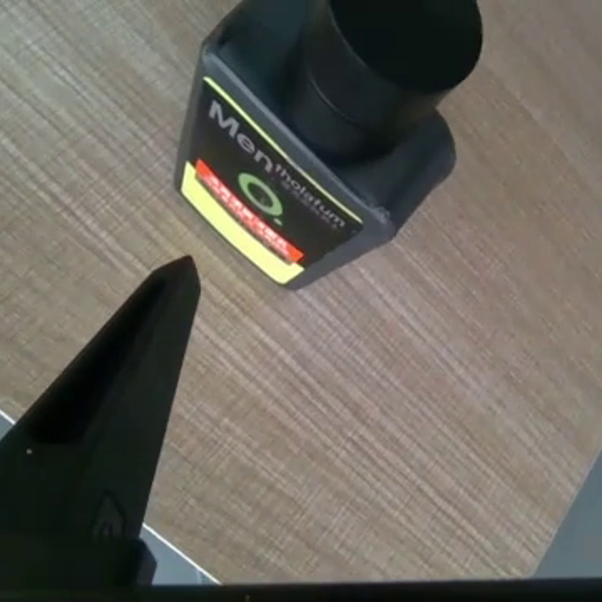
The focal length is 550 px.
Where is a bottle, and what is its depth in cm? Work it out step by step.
Pixel: (315, 158)
Edge pixels: (191, 100), (453, 160)
Span in the image = sqrt((453 - 191)**2 + (160 - 100)**2) = 269 px
True span ~ 6.8 cm
Distance from the camera = focal length * true span / span in the image = 550 * 6.8 / 269 = 13.9 cm
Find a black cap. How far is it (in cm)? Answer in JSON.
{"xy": [390, 51], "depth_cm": 9.9}
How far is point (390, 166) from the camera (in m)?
0.134
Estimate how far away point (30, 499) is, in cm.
6.6
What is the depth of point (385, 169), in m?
0.133
